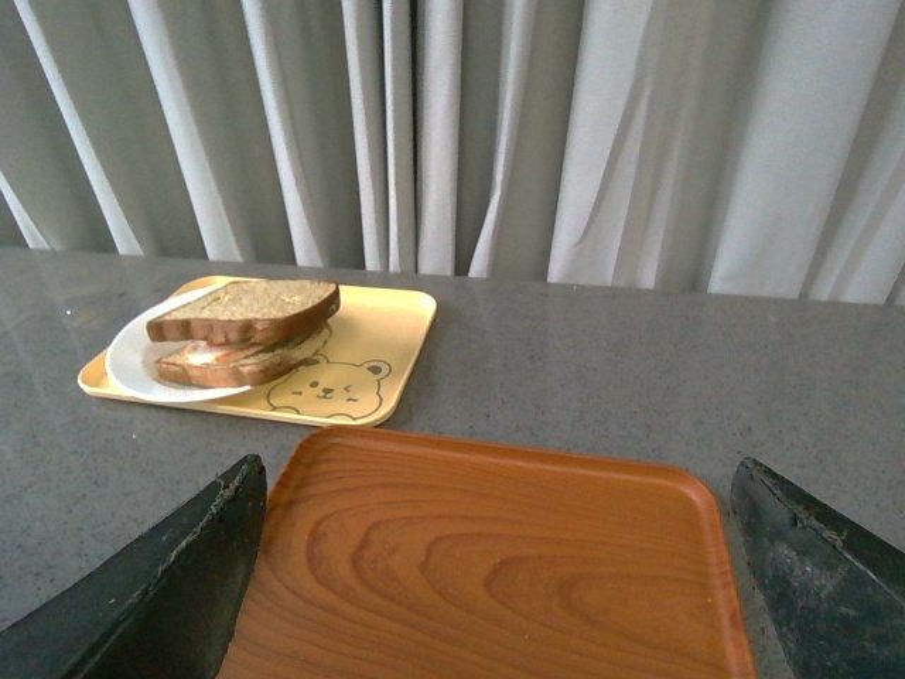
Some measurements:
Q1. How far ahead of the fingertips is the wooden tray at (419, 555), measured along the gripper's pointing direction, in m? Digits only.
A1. 0.171

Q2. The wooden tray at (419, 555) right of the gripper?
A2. nope

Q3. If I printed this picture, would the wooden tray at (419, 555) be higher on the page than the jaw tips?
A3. nope

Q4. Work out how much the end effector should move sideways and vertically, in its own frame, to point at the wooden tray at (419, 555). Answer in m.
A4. left by 0.030, down by 0.229

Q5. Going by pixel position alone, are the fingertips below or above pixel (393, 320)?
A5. below

